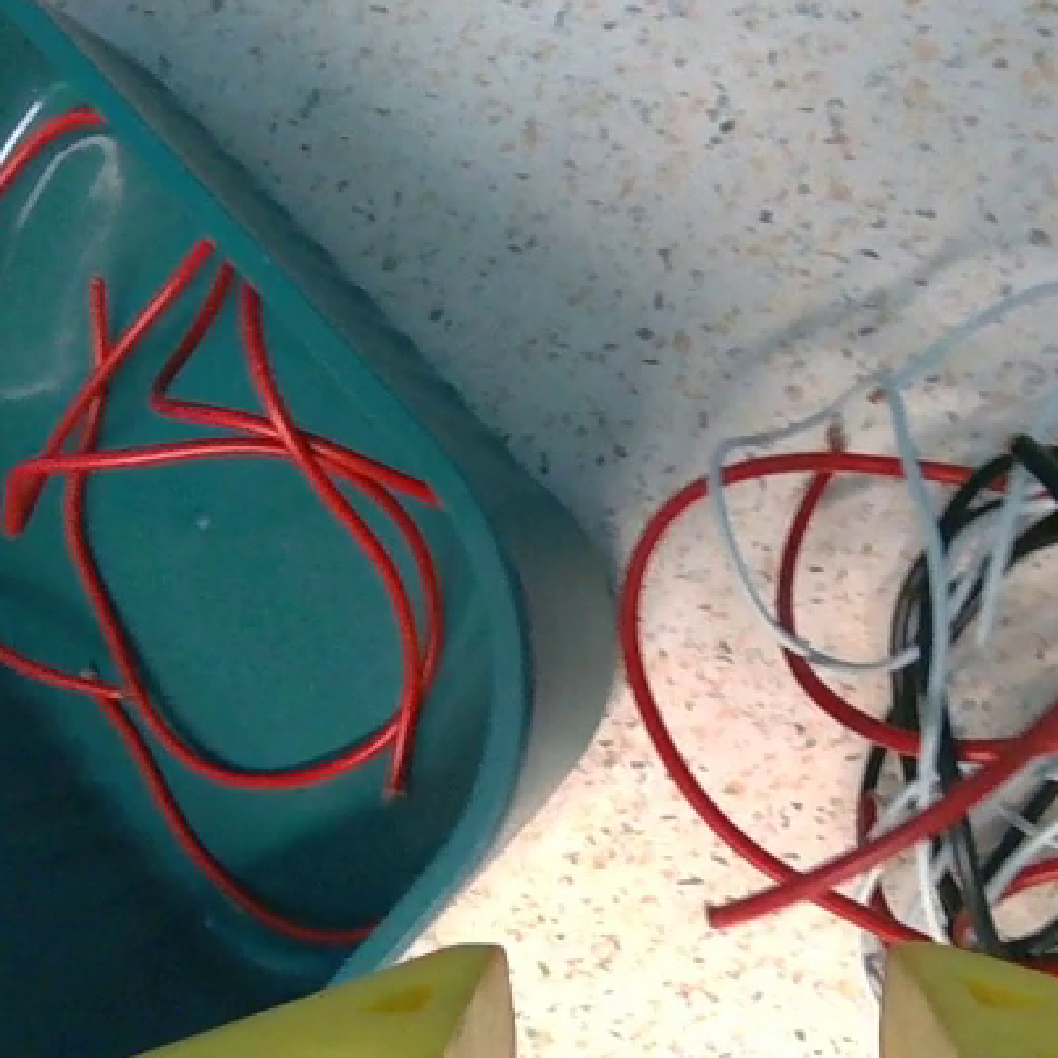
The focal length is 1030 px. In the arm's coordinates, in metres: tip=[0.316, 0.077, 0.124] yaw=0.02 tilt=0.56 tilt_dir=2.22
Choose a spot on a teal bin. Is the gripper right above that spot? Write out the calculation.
Teal bin: pixel (22, 893)
Going straight down, the gripper lands at: (889, 792)
Error right in the image ≈ -0.189 m
Error up in the image ≈ -0.028 m
Image right, in the arm's axes = (cos(yaw), sin(yaw)) = (cos(0.02), sin(0.02)) = (1.000, 0.020)
Image up, in the arm's axes = (-sin(yaw), cos(yaw)) = (-0.020, 1.000)
Move = error right × image right + error up × image up = -0.189 × (1.000, 0.020) + (-0.028) × (-0.020, 1.000) = (-0.188, -0.032) m
Target = tip + move = (0.316, 0.077) + (-0.188, -0.032) = (0.128, 0.045) m
Length of the move = √((-0.188)² + (-0.032)²) = 0.191 m
Lined up (within 0.02 m)? 0.191 ≥ 0.02, so no
